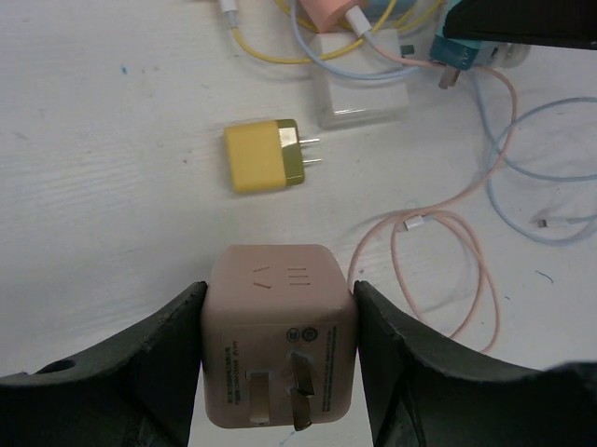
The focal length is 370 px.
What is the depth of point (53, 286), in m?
0.212
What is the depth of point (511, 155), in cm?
30.3
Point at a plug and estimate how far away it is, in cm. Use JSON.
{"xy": [278, 314], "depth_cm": 11.9}
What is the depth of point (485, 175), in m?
0.295
